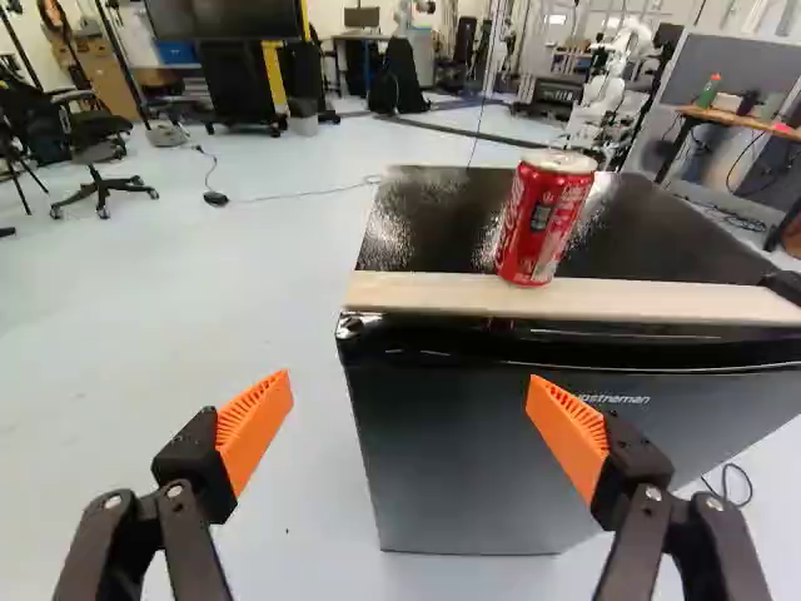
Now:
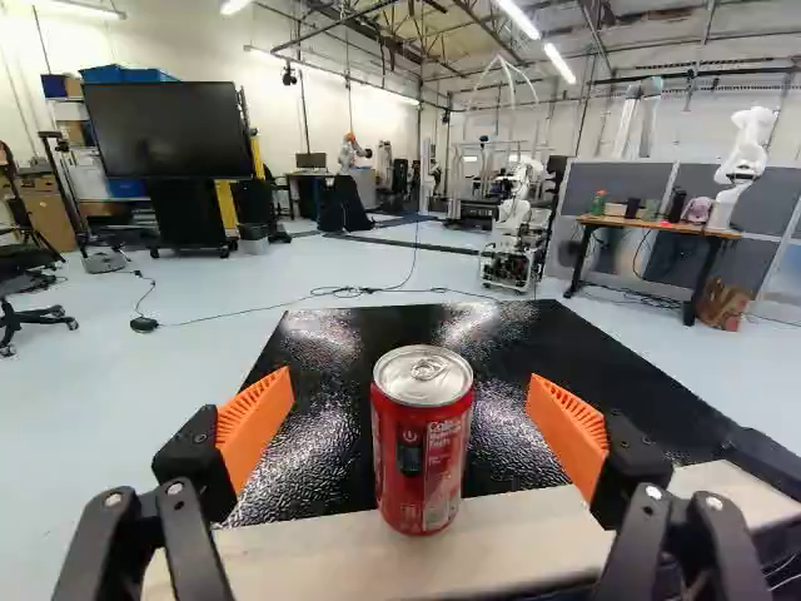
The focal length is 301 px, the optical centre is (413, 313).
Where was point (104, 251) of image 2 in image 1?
[164, 123]
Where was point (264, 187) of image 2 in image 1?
[312, 53]
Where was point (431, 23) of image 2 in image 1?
out of view
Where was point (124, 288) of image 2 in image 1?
[190, 163]
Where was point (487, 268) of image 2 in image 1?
hidden
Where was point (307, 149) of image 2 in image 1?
[357, 3]
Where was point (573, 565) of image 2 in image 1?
[633, 310]
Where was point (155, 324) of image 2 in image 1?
[226, 200]
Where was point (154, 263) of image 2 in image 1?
[211, 139]
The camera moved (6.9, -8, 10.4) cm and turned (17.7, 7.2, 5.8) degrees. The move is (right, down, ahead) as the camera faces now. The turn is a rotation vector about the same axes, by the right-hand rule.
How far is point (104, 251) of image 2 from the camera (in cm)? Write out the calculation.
In image 1: (164, 123)
Lens distortion: too large to triangulate
Depth ≈ 312.3 cm
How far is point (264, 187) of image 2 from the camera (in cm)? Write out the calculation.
In image 1: (312, 53)
Lens distortion: small
With the camera's turn undone = (312, 53) rotated by (-17.7, -7.2, -5.8) degrees = (272, 187)
Parallax in x = 272 - 264 = 8 px, too small to triangulate
Depth ≈ 411.4 cm
